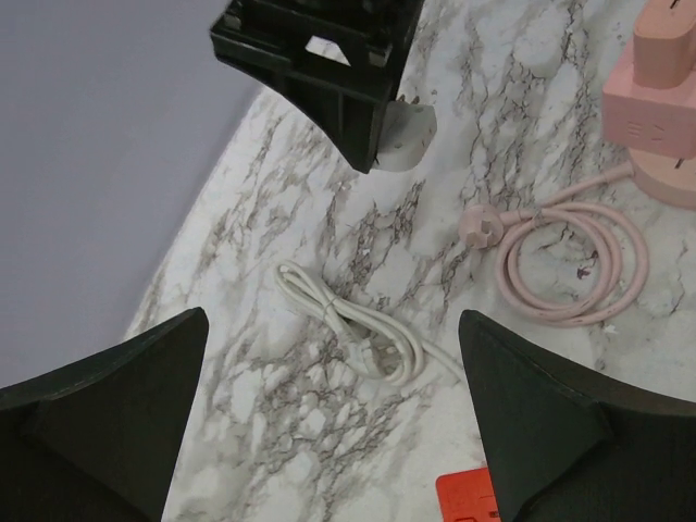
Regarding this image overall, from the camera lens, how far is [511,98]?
0.402 m

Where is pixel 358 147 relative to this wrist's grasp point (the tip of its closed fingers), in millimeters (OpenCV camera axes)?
(11, -99, 138)

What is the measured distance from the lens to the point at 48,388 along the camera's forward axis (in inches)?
3.18

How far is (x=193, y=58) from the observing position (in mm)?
555

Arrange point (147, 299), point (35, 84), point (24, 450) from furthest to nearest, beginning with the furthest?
point (147, 299)
point (35, 84)
point (24, 450)

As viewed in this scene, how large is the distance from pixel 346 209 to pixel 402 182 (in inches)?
2.72

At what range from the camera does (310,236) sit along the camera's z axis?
48.1cm

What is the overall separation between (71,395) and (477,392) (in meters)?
0.105

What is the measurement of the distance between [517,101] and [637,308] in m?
0.214

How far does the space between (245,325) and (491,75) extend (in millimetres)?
374

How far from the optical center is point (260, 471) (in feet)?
1.381

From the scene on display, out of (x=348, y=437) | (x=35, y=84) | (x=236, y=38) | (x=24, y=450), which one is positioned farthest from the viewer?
(x=35, y=84)

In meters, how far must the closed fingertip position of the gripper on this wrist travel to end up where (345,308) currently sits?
0.247

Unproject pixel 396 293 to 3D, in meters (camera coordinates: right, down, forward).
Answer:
(0.042, 0.025, 0.402)

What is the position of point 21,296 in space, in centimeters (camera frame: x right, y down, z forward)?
(-40.0, 3.6, 51.0)

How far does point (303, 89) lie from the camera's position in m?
0.255

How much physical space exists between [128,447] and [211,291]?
1.510 feet

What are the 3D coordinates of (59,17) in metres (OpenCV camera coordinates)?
(-0.307, -0.261, 0.443)

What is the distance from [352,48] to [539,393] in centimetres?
20.1

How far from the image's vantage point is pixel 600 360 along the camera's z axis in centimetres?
30.1

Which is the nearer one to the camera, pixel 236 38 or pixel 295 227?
pixel 236 38

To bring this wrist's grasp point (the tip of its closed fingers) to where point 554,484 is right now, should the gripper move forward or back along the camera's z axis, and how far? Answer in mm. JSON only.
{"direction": "back", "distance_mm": 68}

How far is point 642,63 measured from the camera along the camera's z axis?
0.794 ft

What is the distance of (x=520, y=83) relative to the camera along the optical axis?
0.402 meters

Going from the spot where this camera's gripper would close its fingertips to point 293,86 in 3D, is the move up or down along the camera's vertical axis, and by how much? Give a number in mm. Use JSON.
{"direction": "up", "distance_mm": 125}

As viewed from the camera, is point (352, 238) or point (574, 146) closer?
point (574, 146)

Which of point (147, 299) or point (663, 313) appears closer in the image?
point (663, 313)
